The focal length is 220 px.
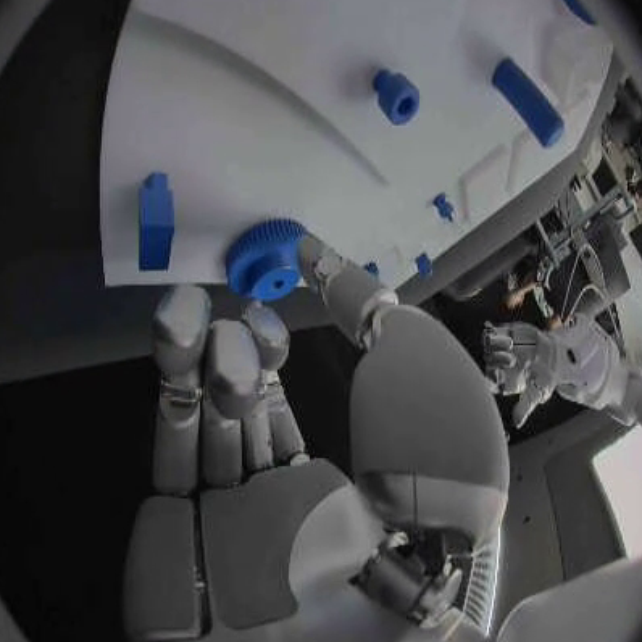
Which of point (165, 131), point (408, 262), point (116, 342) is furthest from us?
point (408, 262)

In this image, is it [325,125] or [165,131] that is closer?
[165,131]

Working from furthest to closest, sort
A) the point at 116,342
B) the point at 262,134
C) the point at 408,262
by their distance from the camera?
the point at 408,262 > the point at 116,342 > the point at 262,134

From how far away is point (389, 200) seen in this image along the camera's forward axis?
0.150 m

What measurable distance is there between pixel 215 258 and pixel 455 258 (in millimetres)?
472

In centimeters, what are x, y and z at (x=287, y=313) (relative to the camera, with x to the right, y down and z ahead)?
(-4.1, -0.8, 27.0)

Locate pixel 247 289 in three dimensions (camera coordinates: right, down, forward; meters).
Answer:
(-0.047, -0.017, 0.134)

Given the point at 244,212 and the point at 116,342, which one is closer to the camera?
the point at 244,212

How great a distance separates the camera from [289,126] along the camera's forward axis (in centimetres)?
7.8

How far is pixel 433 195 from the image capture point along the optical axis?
0.542ft

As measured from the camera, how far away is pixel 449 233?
0.254 metres

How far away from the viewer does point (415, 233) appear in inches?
8.46

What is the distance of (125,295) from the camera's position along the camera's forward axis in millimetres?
108

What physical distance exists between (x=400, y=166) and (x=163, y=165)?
0.122 metres

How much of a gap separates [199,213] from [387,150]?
9.7 centimetres

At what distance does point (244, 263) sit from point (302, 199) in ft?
0.148

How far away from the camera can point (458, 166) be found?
0.138 m

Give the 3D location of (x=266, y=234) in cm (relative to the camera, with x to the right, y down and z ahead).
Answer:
(-3.0, -3.9, 11.7)

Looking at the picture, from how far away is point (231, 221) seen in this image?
0.107 m

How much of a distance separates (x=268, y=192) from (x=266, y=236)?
2.0cm

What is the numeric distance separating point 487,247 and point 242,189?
618 mm

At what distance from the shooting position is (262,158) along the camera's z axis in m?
0.085

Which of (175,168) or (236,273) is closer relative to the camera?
(175,168)
